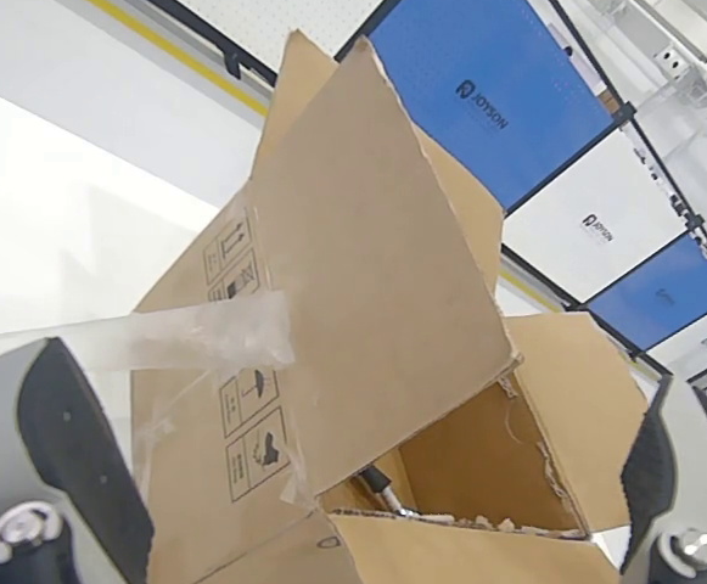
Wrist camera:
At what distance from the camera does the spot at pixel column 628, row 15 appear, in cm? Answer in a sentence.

The estimated depth of the spot at pixel column 628, row 15 from the camera is 574.3 cm.

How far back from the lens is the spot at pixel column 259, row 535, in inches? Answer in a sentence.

The z-distance from the camera to the spot at pixel column 259, row 535 is 10.5 in.

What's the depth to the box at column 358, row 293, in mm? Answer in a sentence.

Looking through the camera, the box at column 358, row 293 is about 270 mm away.

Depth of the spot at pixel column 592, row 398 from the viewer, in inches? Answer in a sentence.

The distance between the lens and the spot at pixel column 592, row 398 is 21.0 in.

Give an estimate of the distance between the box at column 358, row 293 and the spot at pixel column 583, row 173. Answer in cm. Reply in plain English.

Straight-line distance, the box at column 358, row 293 to the spot at pixel column 583, row 173: 339.7 cm.

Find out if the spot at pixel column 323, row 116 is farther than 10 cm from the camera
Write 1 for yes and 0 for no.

1

